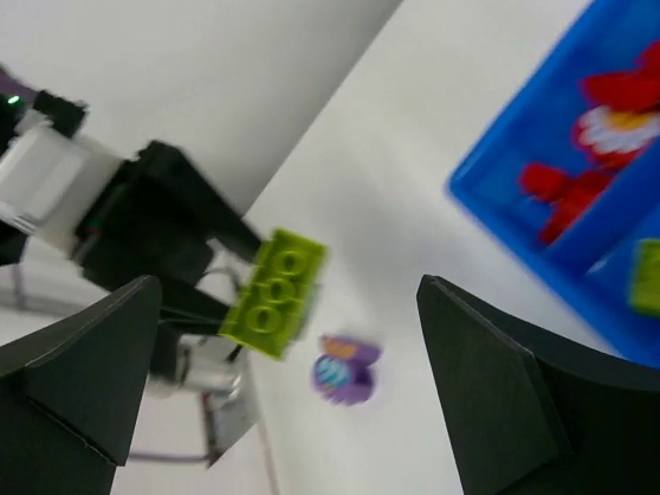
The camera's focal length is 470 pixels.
- Give me the side offset to the blue tray at (588, 264), measured from the fingertips. (Unit: centimeters)
- 20.9 cm to the right
- The green brick at (264, 322), left of the hand or right of it?
- Left
- From the tips of the fingers, how far forward along the approach axis is the green brick at (264, 322) in centimeters?
- 3.4 cm
- what is distance of the blue tray at (588, 264) to the camera
(Unit: centimeters)
- 32.7 cm
